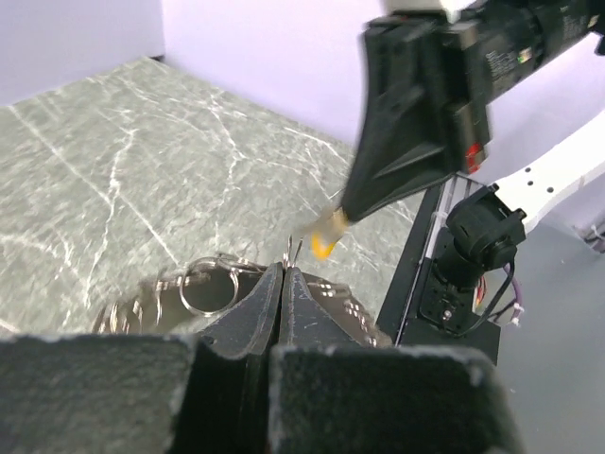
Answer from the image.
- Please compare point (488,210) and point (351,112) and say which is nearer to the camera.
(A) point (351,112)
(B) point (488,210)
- B
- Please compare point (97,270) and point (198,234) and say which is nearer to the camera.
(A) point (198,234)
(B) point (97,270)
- B
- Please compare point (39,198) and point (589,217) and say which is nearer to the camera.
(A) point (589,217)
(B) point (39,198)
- B
